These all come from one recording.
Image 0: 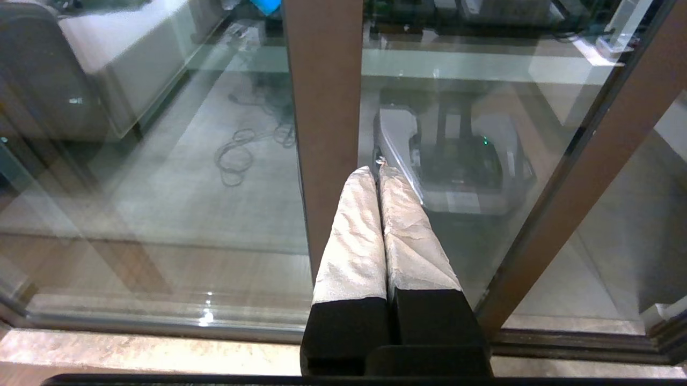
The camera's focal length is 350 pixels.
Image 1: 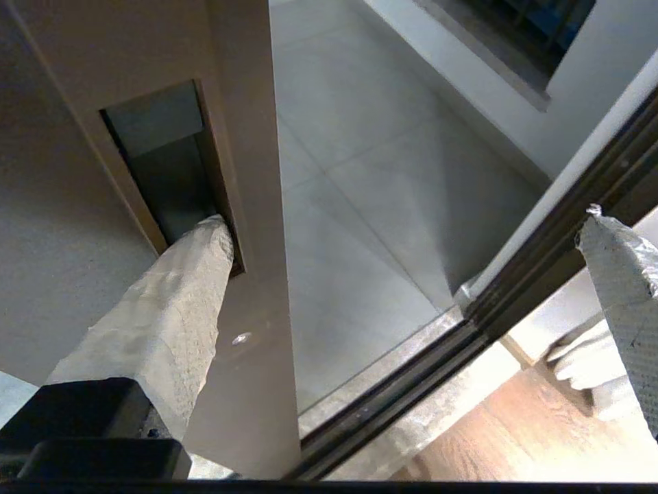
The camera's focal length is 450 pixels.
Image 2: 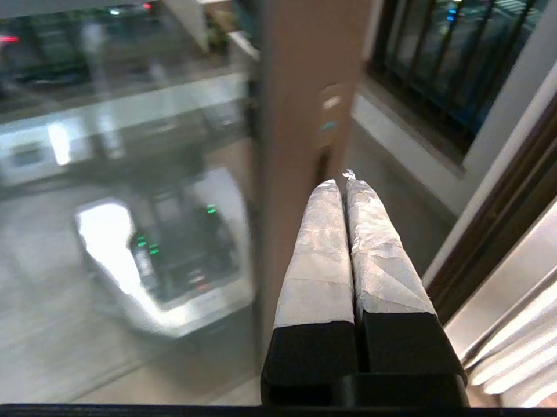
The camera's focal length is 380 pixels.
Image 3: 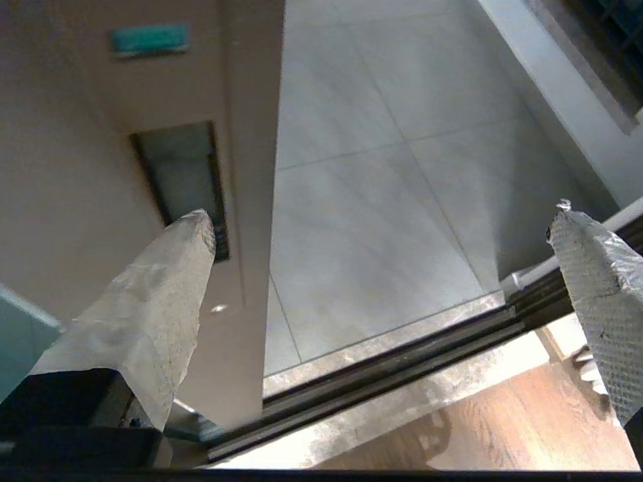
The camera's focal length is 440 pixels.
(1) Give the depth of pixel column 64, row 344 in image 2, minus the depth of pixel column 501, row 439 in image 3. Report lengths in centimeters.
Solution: 23.8 cm
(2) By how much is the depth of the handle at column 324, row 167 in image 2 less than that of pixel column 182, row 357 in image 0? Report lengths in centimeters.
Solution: 72.2 cm
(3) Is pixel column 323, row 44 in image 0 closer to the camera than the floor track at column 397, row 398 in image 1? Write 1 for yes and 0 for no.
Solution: 1
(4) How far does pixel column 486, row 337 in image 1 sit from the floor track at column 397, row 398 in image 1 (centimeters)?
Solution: 29.7 cm
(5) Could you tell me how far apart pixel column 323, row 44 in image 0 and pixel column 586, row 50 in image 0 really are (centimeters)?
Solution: 35.4 cm
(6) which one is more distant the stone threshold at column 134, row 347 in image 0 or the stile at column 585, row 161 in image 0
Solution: the stone threshold
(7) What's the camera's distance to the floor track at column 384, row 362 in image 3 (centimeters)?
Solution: 121.9 cm
